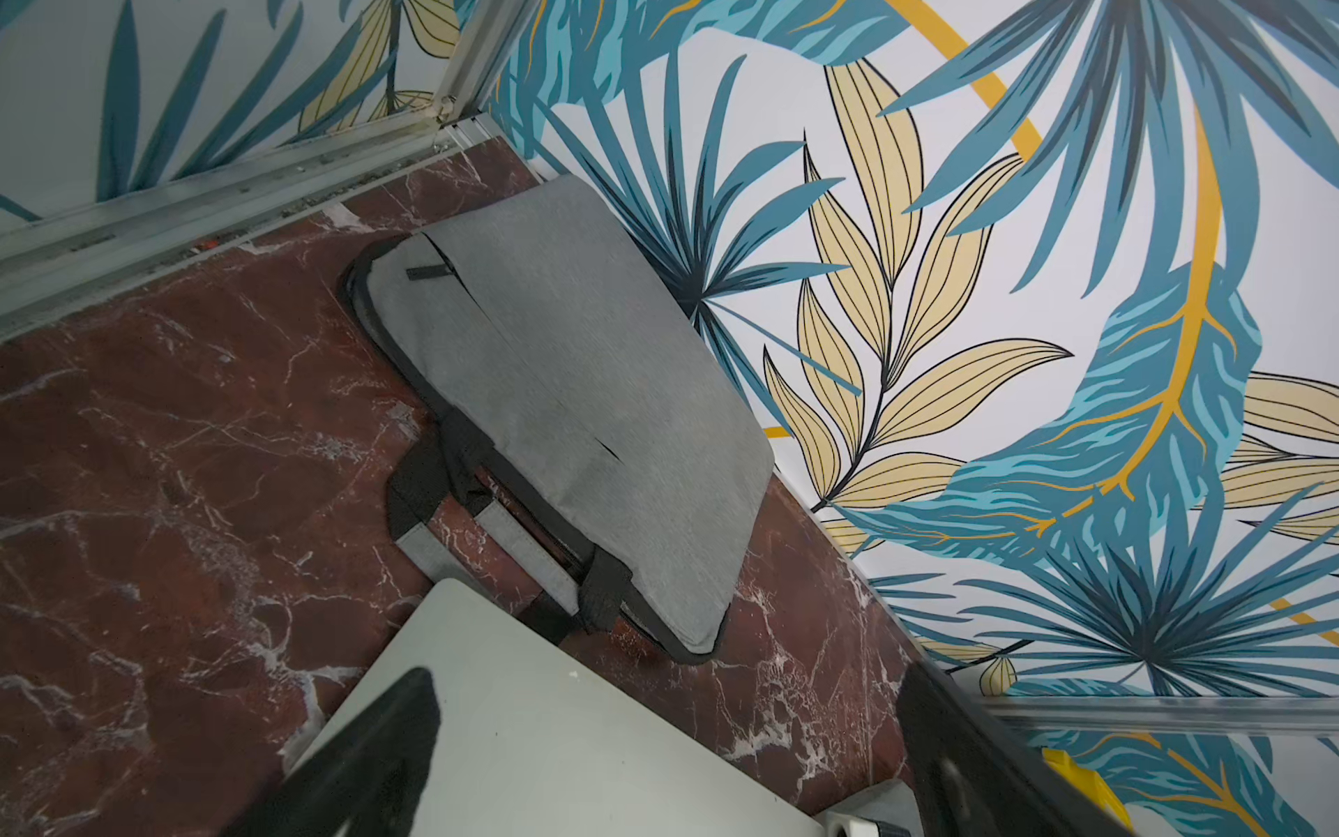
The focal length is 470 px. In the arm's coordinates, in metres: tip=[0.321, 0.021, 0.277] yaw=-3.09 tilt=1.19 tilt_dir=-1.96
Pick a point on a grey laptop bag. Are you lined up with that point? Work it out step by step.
Grey laptop bag: pixel (518, 309)
Going straight down, the gripper lands at: (316, 700)
Offset right in the image ≈ 0.049 m
Offset up in the image ≈ 0.266 m
Image right, in the arm's axes = (cos(yaw), sin(yaw)) = (cos(-3.09), sin(-3.09)) = (-0.999, -0.052)
Image up, in the arm's axes = (-sin(yaw), cos(yaw)) = (0.052, -0.999)
Move = offset right * image right + offset up * image up = 0.049 * (-0.999, -0.052) + 0.266 * (0.052, -0.999) = (-0.035, -0.268) m
New position = tip + move = (0.321, 0.021) + (-0.035, -0.268) = (0.286, -0.247) m
Distance to move = sqrt((-0.035)^2 + (-0.268)^2) = 0.270 m
Lined up (within 0.02 m)? 0.270 >= 0.02, so no
